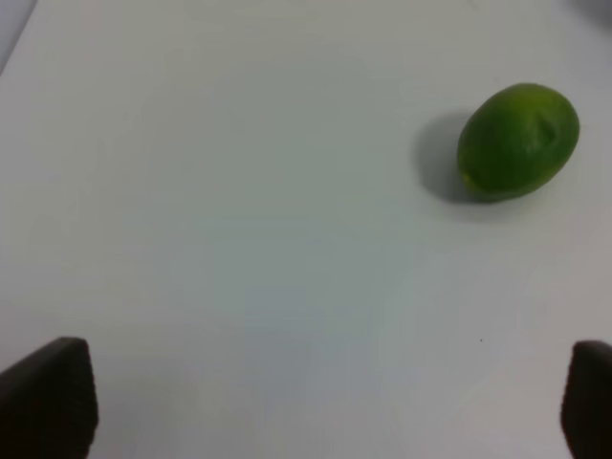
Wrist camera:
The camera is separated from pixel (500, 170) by 36.9 centimeters.
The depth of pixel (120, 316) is 36.8 centimeters.
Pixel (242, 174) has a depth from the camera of 42.1 centimeters.
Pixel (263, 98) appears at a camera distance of 45.1 centimeters.
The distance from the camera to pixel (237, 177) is 42.0 centimeters.
